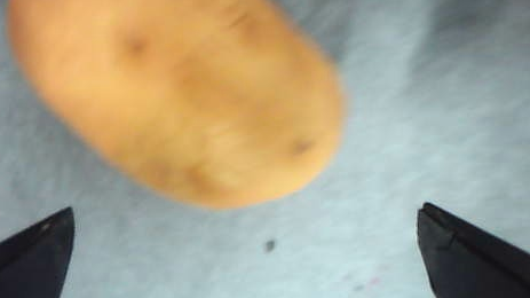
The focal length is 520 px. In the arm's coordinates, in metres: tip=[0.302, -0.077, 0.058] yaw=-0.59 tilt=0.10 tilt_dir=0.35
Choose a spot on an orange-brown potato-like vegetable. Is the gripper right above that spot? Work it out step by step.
Orange-brown potato-like vegetable: at (175, 53)
Going straight down, the gripper lands at: (244, 210)
Error right in the image ≈ -0.016 m
Error up in the image ≈ 0.044 m
Image right, in the arm's axes = (cos(yaw), sin(yaw)) = (cos(-0.59), sin(-0.59)) = (0.831, -0.556)
Image up, in the arm's axes = (-sin(yaw), cos(yaw)) = (0.556, 0.831)
Move = error right × image right + error up × image up = -0.016 × (0.831, -0.556) + 0.044 × (0.556, 0.831) = (0.011, 0.045) m
New position = tip + move = (0.302, -0.077) + (0.011, 0.045) = (0.313, -0.032) m
Length of the move = √(0.011² + 0.045²) = 0.046 m
Lined up (within 0.02 m)? 0.046 ≥ 0.02, so no
